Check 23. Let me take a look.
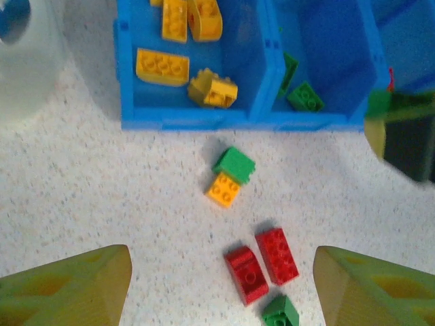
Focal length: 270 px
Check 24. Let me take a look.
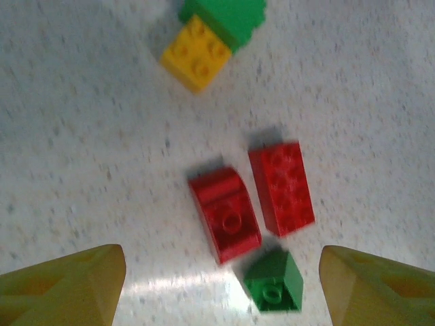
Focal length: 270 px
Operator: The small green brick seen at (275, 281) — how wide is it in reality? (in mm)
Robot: 46mm
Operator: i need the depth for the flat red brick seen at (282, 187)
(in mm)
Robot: 181mm
